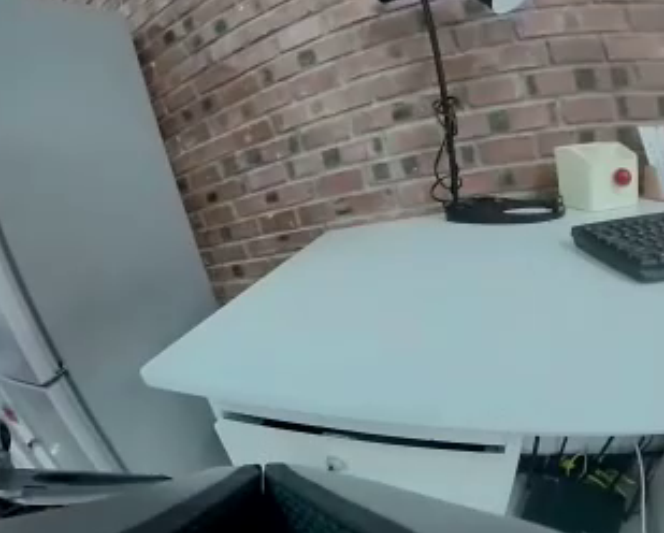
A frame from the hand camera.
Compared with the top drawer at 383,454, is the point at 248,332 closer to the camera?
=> No.
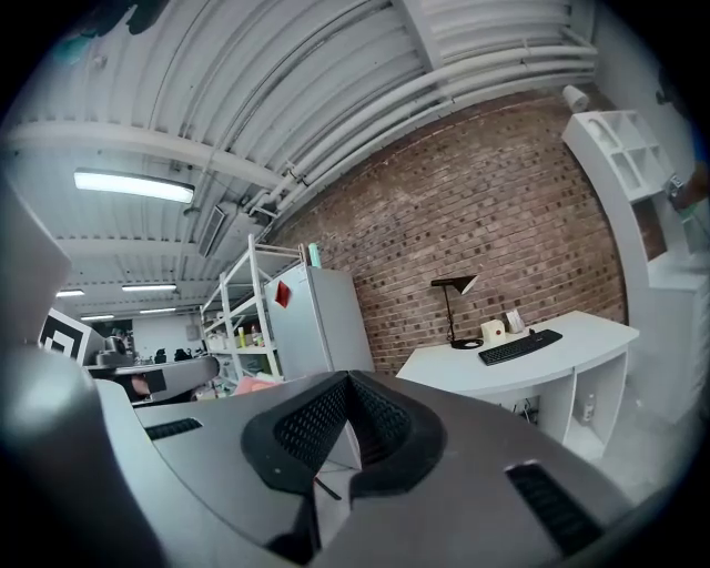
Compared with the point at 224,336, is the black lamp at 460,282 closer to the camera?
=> Yes.
